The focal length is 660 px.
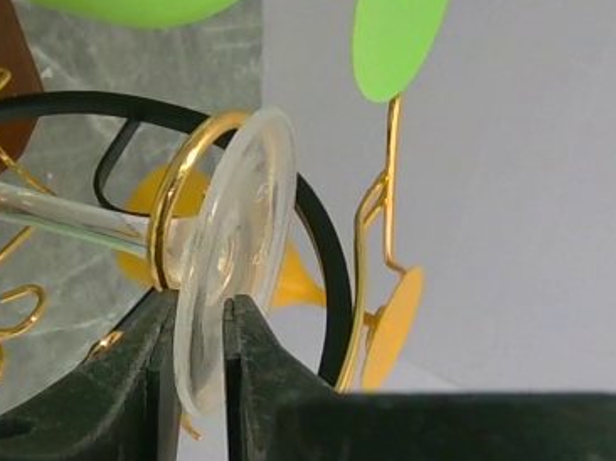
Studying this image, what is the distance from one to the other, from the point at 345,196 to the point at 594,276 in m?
0.240

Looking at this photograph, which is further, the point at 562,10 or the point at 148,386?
the point at 562,10

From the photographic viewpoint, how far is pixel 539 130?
1.793 feet

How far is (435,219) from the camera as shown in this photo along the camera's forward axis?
2.120ft

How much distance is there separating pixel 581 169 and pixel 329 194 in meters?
0.251

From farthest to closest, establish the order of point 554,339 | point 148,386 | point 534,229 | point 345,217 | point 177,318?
point 345,217, point 554,339, point 534,229, point 177,318, point 148,386

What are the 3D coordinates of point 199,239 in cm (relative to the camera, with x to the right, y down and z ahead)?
(-2.3, 0.2, 13.7)

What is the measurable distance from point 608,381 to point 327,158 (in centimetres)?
33.2

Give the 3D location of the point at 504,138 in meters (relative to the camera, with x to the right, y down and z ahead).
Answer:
(0.160, -0.076, 0.566)

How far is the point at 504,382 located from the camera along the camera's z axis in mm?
704

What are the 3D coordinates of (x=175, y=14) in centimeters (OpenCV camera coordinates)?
(-5.4, -8.8, 26.4)

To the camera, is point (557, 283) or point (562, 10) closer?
point (562, 10)

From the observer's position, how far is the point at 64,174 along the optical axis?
47.2 centimetres

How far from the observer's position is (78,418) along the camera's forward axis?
72mm

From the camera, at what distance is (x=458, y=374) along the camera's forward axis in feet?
2.399

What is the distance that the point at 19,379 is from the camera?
1.695 ft

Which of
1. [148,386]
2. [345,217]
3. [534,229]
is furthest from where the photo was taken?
[345,217]

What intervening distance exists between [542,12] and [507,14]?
0.025 meters

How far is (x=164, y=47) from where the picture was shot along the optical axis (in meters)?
0.517

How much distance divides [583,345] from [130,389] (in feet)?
2.023

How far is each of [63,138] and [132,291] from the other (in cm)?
19.8

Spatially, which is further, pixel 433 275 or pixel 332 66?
pixel 433 275

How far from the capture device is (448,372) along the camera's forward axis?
73.7cm
